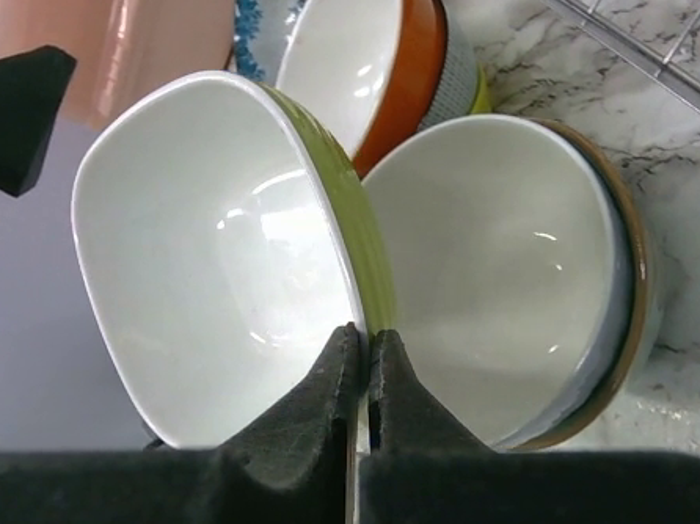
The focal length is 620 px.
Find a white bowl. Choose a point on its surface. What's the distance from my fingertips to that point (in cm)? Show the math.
Where the fingertips would meet: pixel (374, 342), depth ≈ 14.9 cm
White bowl: pixel (504, 229), depth ≈ 23.4 cm
Forward = object depth - fingertip depth = 23.4 - 14.9 = 8.5 cm
Right of the fingertips ≈ 4.6 cm
Down from the fingertips ≈ -3.2 cm
Total distance = √(forward² + right² + down²) = √(8.5² + 4.6² + (-3.2)²) = 10.2 cm
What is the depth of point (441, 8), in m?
0.256
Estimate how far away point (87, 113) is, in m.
0.613
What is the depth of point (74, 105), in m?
0.603
